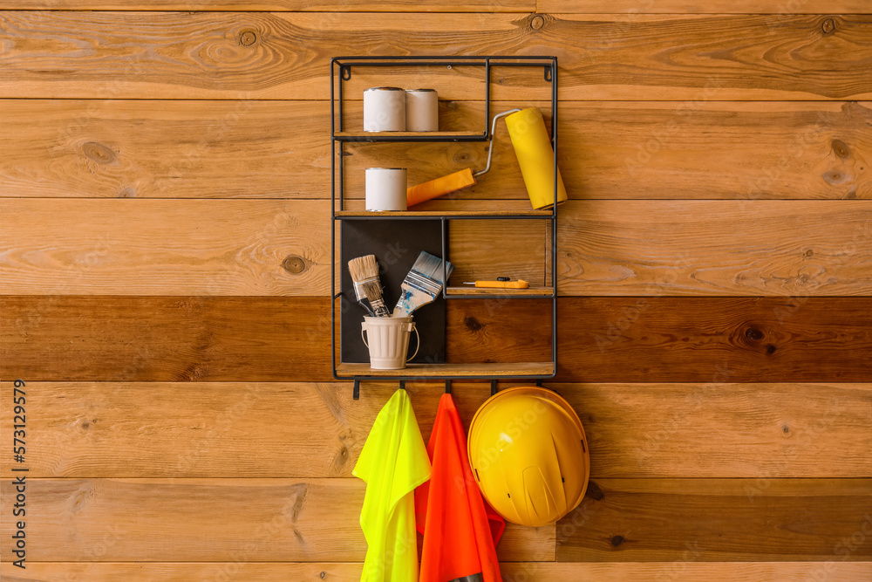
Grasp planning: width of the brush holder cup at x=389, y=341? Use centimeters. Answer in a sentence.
The span of the brush holder cup at x=389, y=341 from edge to edge is 9.7 centimeters.
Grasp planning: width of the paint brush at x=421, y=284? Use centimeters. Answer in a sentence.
The span of the paint brush at x=421, y=284 from edge to edge is 7.3 centimeters.
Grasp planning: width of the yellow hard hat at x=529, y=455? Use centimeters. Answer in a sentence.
The span of the yellow hard hat at x=529, y=455 from edge to edge is 21.4 centimeters.
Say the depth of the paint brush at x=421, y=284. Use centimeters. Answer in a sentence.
The paint brush at x=421, y=284 appears at a camera distance of 148.7 centimeters.
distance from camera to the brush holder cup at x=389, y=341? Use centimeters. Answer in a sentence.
The brush holder cup at x=389, y=341 lies at roughly 140.5 centimeters from the camera.
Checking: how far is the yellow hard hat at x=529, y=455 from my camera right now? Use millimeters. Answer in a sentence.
The yellow hard hat at x=529, y=455 sits 1384 millimeters from the camera.
